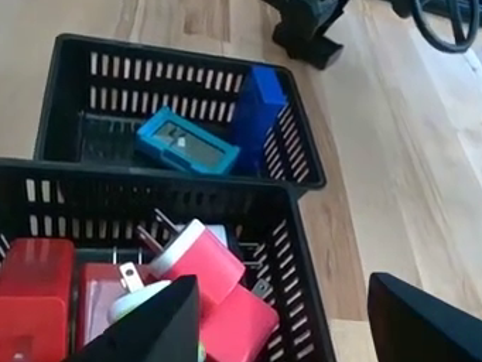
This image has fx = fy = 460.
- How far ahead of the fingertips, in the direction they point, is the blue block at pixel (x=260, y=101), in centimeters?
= 19.1
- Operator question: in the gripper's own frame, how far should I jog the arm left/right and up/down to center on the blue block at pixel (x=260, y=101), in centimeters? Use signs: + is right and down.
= -0.4, -2.0
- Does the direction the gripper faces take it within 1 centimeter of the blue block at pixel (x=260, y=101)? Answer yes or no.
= no
